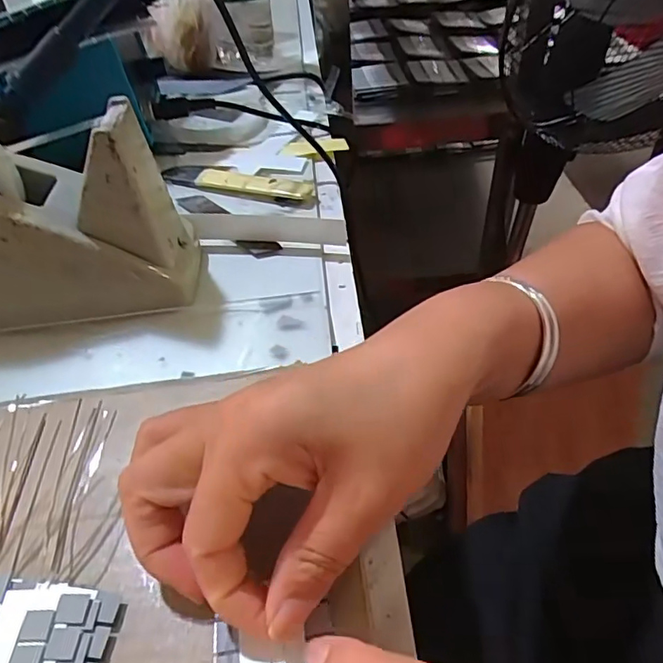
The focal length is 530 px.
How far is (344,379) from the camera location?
17.0 cm

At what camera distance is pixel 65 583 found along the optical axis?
0.621ft

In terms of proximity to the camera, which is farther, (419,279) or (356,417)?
(419,279)

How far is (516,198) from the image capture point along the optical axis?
0.703m

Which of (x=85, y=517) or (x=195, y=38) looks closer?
(x=85, y=517)

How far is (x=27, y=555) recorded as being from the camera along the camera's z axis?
204 mm

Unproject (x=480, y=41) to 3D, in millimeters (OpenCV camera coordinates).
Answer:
(235, -457, 827)

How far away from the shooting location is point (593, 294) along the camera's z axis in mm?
246

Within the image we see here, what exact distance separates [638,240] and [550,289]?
0.062 m

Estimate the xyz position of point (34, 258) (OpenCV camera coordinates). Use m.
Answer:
(-0.153, -0.038, 0.271)

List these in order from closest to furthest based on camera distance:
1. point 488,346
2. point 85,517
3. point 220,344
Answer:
1. point 488,346
2. point 85,517
3. point 220,344

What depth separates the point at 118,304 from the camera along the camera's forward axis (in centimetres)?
29.2

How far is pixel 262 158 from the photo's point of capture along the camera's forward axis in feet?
1.392

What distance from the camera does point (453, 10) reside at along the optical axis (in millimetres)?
928

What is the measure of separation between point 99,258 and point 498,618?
1.058 feet

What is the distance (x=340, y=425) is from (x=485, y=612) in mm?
253

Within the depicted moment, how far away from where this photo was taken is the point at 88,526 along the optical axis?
20.9cm

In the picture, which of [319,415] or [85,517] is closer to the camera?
[319,415]

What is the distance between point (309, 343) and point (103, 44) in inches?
10.75

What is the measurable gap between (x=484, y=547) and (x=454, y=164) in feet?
2.928

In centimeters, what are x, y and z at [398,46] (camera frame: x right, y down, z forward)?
(10.4, -44.3, 81.6)

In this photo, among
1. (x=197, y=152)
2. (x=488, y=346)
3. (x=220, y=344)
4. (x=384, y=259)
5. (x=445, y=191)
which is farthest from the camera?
(x=445, y=191)

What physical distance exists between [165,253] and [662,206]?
0.255 m
